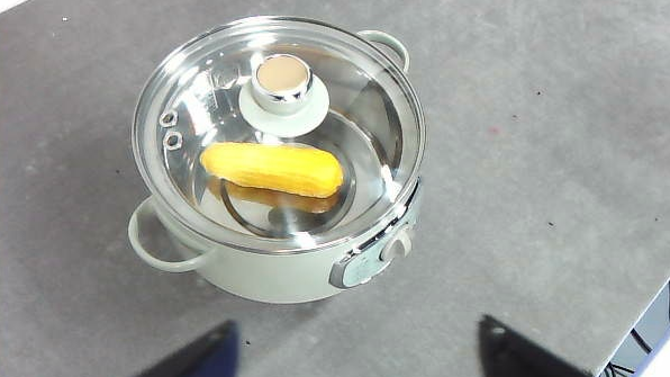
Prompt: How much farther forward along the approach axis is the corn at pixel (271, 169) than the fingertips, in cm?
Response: about 32.6 centimetres

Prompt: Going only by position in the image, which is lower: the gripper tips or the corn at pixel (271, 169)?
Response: the gripper tips

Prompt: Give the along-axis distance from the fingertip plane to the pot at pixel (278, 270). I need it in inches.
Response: about 9.8 inches

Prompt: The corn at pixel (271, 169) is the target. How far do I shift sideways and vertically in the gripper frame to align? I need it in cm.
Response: 7.6 centimetres left / 3.4 centimetres down

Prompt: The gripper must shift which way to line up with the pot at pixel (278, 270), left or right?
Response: left

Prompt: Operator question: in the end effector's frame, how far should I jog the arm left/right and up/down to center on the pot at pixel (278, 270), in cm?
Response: 6.3 centimetres left / 9.7 centimetres down

